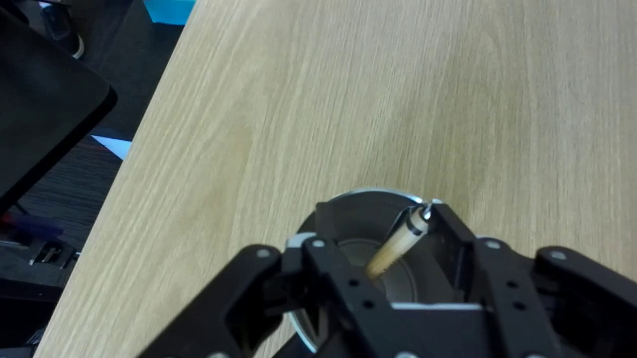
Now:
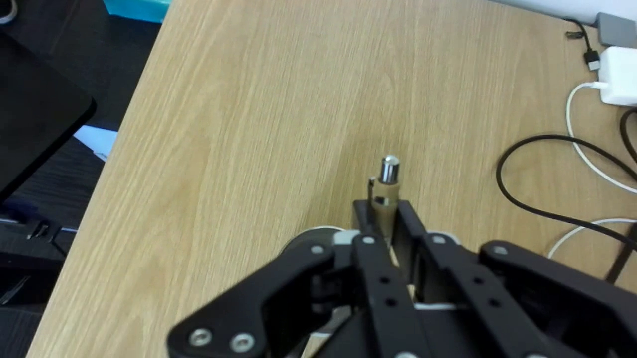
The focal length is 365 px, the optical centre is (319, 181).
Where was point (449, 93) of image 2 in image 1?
[583, 52]
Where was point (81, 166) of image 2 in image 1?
hidden
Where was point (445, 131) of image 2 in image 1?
[585, 102]
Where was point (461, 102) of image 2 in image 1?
[603, 63]
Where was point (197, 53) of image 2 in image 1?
[237, 28]
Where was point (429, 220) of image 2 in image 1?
[579, 233]
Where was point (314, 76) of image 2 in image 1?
[386, 44]
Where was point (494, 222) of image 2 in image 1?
out of view
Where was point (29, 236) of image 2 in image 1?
[31, 262]
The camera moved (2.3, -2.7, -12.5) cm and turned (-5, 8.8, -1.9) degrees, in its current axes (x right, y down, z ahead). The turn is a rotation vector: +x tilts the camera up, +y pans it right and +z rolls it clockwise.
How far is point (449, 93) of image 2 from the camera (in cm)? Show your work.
Match in image 1: (583, 52)
Lens distortion: small
Without the rotation = (583, 52) rotated by (5, -8.8, 1.9) degrees = (517, 36)
Disparity in x = 517 - 449 = 68 px
Pixels from centre = 517 - 319 = 198 px
Depth = (focal length × move right - pixels from centre × move ahead) / disparity = (365 × 2.3 - 198 × (-12.5)) / 68 = (839.5 - (-2475)) / 68 = 3314.5 / 68 = 48.7 cm
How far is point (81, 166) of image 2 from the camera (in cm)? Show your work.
Match in image 1: hidden, so can't triangulate
Depth ≈ 118.7 cm
